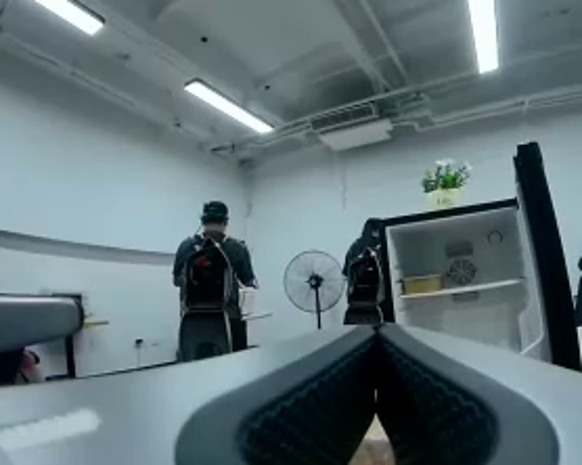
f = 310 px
Does the fridge at pixel (x=465, y=277) fall at a range of less than 2 feet from the camera?
[a] No
[b] Yes
[a]
Does the spot at (x=202, y=172) fall at a range of less than 7 feet from the camera?
[a] Yes
[b] No
[b]
Does the spot at (x=480, y=170) fall at a range of less than 6 feet from the camera?
[a] No
[b] Yes
[a]
Does the spot at (x=536, y=225) fall at a range of less than 2 feet from the camera?
[a] No
[b] Yes
[b]
Does the spot at (x=109, y=254) fall at a range of less than 5.5 feet from the camera?
[a] Yes
[b] No
[b]
Does the spot at (x=116, y=319) fall at a range of less than 8.6 feet from the camera?
[a] No
[b] Yes
[a]
